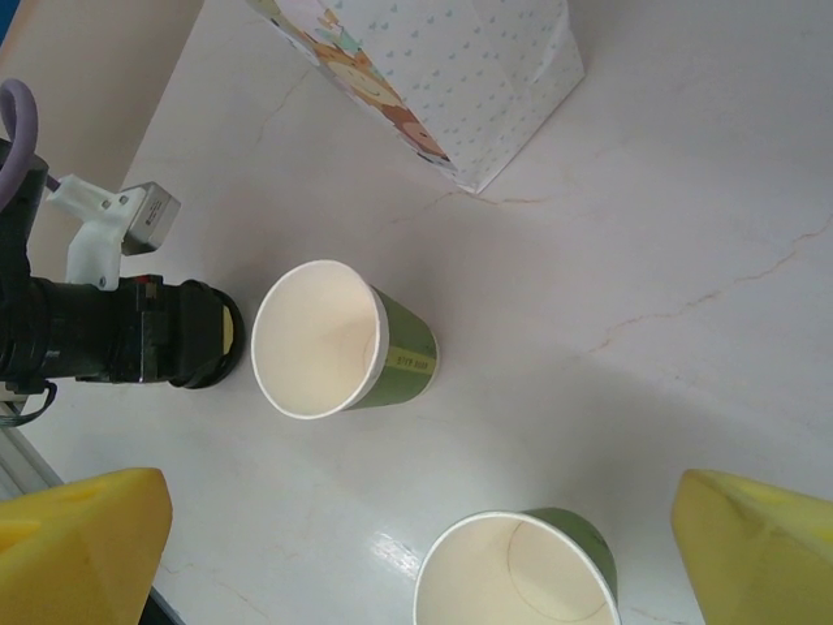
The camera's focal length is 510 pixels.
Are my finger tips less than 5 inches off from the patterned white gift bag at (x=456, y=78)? No.
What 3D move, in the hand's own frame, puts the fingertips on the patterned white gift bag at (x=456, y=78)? 0.8 inches to the right / 2.4 inches up / 9.2 inches forward.
